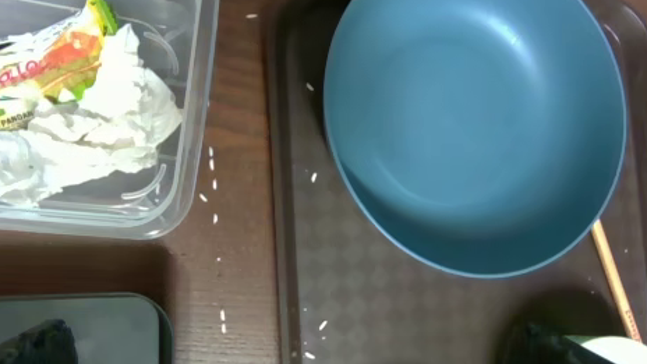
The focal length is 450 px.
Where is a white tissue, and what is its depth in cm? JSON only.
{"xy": [92, 137], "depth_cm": 23.2}
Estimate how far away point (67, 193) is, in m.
0.259
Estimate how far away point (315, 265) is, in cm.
28.9
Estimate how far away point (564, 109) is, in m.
0.311
